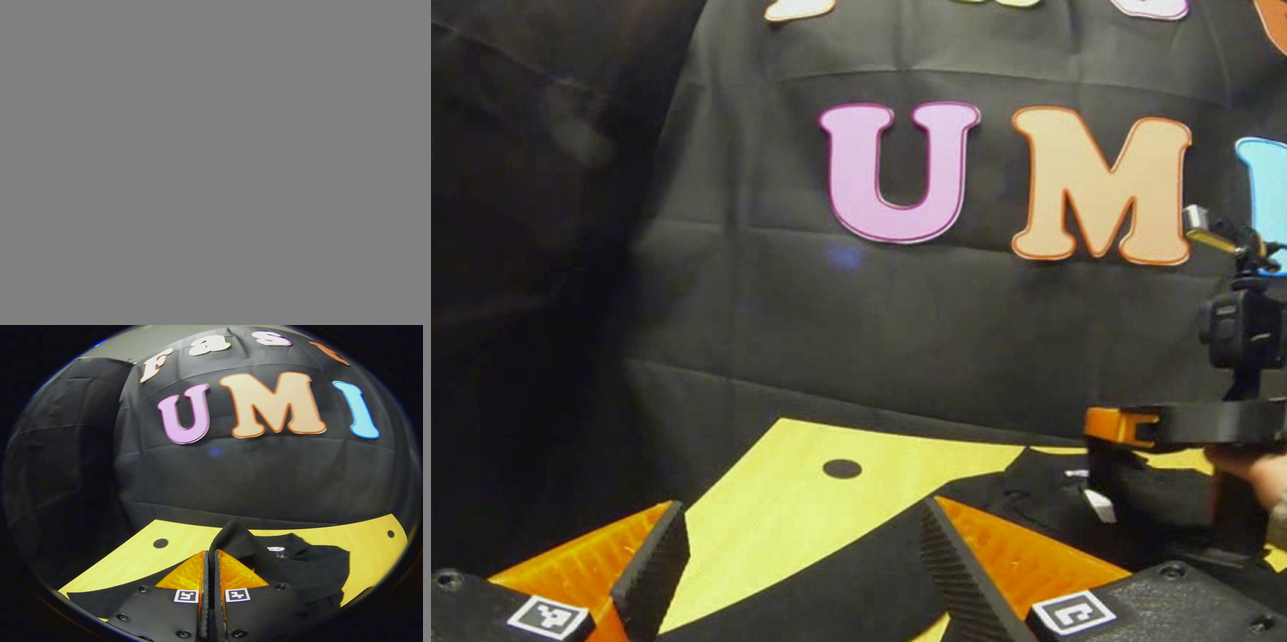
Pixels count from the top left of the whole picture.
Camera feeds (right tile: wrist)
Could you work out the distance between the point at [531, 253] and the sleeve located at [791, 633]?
Looks like 0.627 metres.
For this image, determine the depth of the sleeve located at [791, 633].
The camera is 0.287 metres from the sleeve located at [791, 633].
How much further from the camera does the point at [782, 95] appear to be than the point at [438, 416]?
0.491 metres behind.
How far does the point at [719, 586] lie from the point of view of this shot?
The camera is 0.333 metres from the point at [719, 586].
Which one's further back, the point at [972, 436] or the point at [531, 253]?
The point at [972, 436] is farther.
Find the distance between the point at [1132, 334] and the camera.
0.738 metres from the camera.
